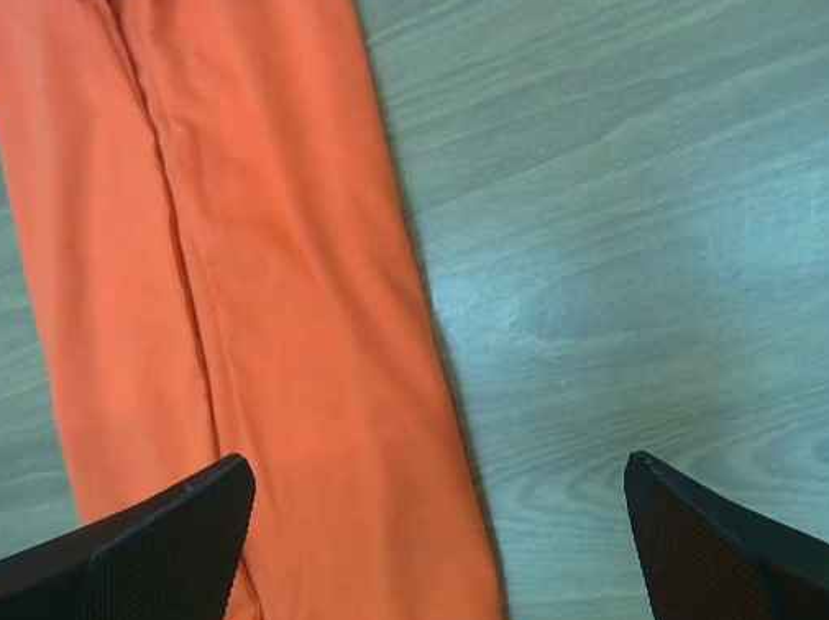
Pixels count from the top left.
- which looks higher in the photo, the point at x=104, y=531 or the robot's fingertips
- The robot's fingertips
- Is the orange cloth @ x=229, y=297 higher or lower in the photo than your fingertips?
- Higher
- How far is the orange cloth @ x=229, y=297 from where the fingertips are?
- Approx. 7.3 in
